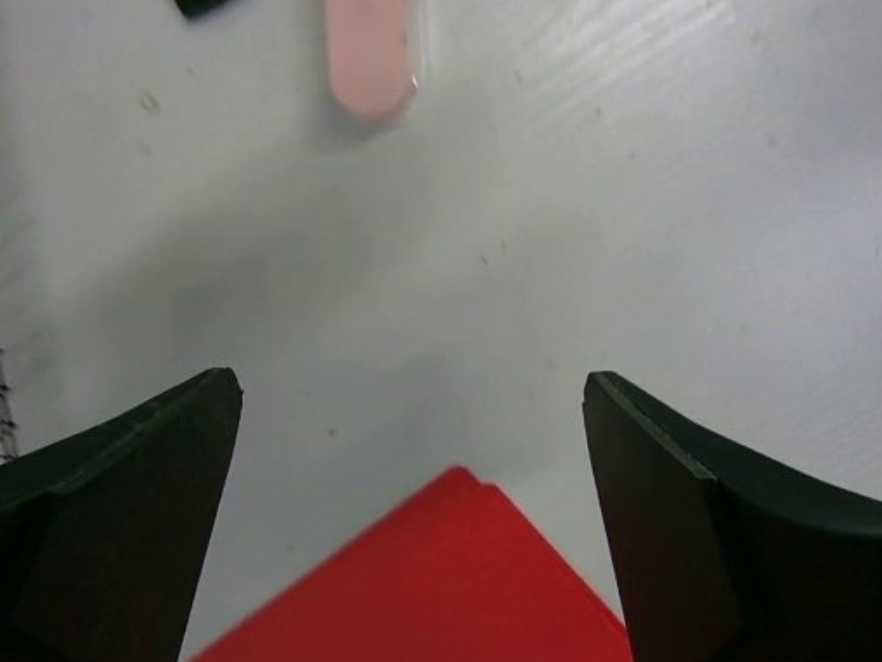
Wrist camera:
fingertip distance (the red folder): 162 millimetres
